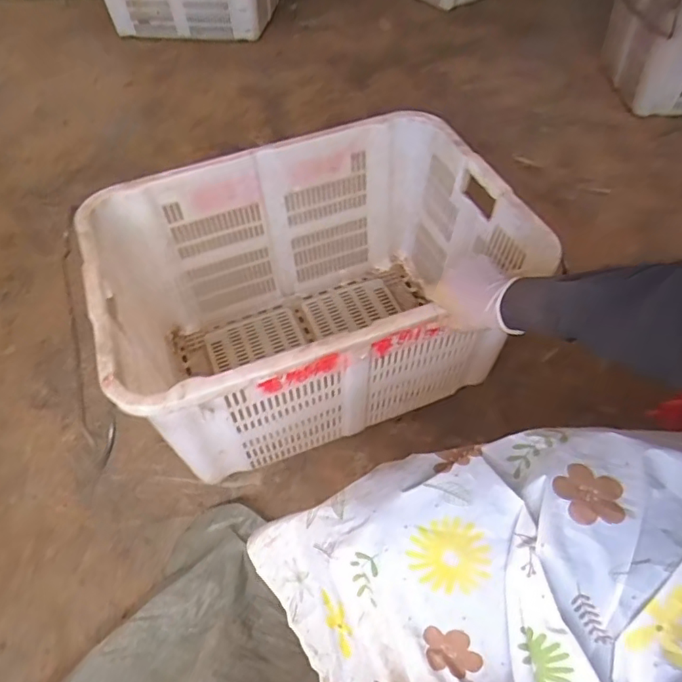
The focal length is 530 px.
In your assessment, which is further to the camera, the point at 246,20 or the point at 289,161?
the point at 246,20

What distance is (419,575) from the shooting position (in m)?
0.445

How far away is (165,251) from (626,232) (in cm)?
114.1

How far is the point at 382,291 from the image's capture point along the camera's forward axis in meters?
1.182

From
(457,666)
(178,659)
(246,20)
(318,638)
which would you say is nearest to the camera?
(457,666)

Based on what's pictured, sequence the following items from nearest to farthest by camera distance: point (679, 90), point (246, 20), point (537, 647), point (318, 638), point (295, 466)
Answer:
point (537, 647) < point (318, 638) < point (295, 466) < point (679, 90) < point (246, 20)

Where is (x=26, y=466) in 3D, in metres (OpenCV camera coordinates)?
(-0.577, 0.230, 0.962)

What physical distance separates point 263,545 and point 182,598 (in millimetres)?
295

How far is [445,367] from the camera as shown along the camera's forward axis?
912 mm

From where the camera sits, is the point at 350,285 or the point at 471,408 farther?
the point at 350,285

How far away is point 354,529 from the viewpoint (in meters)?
0.481

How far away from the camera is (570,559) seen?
1.367 feet

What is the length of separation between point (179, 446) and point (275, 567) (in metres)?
0.283

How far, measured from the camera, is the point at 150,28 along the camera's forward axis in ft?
6.449

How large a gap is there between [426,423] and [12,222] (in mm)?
1187

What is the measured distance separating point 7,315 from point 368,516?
1069mm

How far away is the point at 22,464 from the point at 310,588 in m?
0.690

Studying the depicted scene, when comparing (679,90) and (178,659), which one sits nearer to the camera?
(178,659)

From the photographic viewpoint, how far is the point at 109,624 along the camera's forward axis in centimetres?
80.5

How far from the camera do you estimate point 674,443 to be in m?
0.457

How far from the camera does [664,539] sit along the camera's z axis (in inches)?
16.39

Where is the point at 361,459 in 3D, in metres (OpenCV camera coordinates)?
(0.038, 0.215, 0.966)

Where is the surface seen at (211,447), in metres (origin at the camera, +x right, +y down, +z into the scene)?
(-0.202, 0.166, 0.820)
